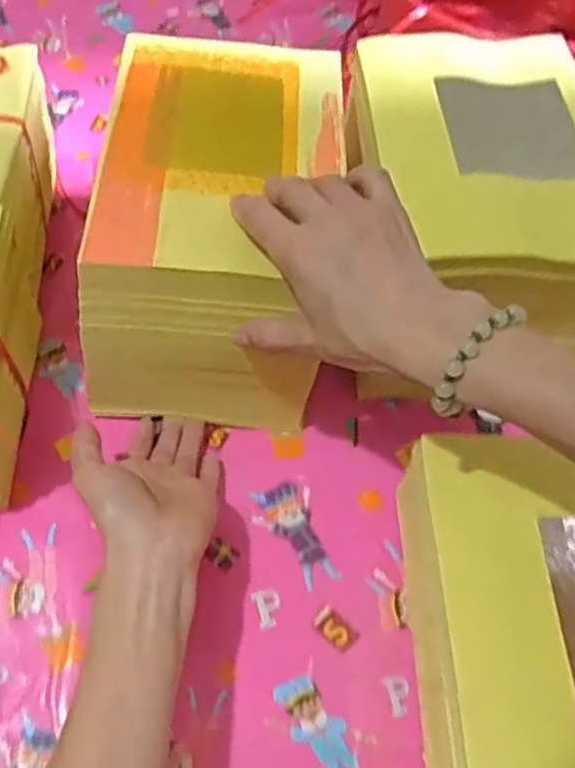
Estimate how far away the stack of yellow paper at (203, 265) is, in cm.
52.2
